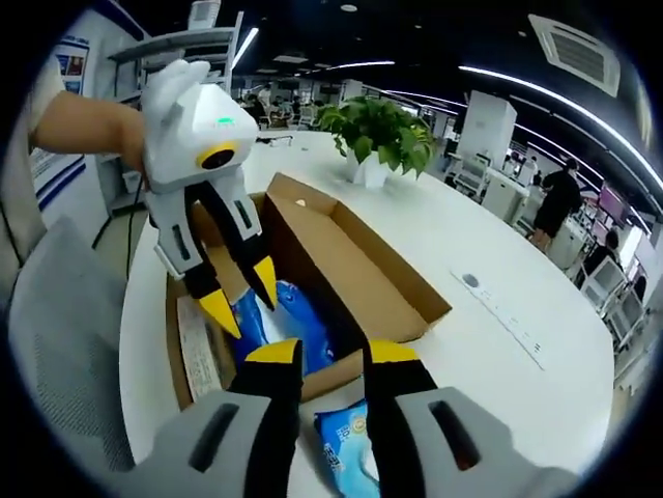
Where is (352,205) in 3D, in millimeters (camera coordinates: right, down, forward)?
(53, -101, 555)

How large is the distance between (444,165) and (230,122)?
488.5 centimetres

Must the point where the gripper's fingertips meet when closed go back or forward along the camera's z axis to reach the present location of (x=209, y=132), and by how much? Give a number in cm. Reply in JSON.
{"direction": "back", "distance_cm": 3.6}

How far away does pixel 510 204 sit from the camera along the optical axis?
2.10 meters

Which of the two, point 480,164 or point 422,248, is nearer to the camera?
point 422,248

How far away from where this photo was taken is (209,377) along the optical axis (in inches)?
5.06

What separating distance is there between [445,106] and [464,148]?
1.47 metres

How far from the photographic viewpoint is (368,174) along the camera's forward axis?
0.65m

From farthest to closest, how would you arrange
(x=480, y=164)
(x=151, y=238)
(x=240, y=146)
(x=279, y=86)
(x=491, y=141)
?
(x=279, y=86) > (x=491, y=141) > (x=480, y=164) > (x=151, y=238) > (x=240, y=146)

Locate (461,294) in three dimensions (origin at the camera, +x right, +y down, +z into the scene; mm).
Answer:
(236, 89, 342)

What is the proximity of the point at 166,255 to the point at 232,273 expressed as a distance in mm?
176

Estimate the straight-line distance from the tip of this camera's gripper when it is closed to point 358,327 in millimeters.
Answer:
45

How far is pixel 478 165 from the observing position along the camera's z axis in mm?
2440

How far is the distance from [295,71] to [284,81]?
481 mm

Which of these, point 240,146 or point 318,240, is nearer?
point 240,146

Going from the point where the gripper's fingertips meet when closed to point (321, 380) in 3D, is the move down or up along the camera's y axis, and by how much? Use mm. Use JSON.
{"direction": "down", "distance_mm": 47}

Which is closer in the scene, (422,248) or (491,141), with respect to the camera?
(422,248)

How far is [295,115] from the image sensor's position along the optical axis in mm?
5108

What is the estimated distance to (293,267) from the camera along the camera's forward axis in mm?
265

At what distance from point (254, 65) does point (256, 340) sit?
7.08 meters

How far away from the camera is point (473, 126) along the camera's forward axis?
12.566 feet

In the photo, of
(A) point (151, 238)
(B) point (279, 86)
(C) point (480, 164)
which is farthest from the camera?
(B) point (279, 86)

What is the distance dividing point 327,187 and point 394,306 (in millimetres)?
466

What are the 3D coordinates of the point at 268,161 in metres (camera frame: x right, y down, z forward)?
(-0.251, -0.334, 0.800)

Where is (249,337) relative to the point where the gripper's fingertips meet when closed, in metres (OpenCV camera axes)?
(-0.086, 0.028, 0.047)

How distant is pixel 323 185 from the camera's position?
2.128 ft

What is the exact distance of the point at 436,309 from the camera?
0.26m
